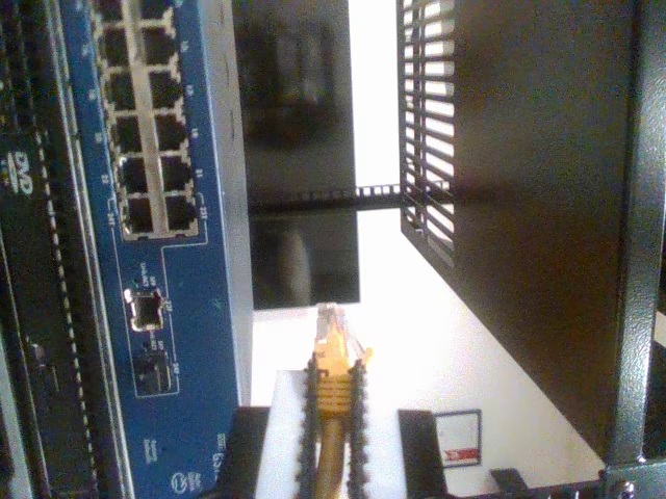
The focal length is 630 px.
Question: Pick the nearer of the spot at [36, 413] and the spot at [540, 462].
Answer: It looks like the spot at [36, 413] is nearer.

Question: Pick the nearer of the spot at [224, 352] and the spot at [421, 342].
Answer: It looks like the spot at [224, 352] is nearer.

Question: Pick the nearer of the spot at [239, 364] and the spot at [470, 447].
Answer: It looks like the spot at [239, 364] is nearer.

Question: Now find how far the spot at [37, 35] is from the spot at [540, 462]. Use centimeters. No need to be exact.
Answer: Roughly 454 cm.

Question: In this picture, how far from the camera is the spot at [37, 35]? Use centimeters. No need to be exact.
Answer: It's about 20 cm away.

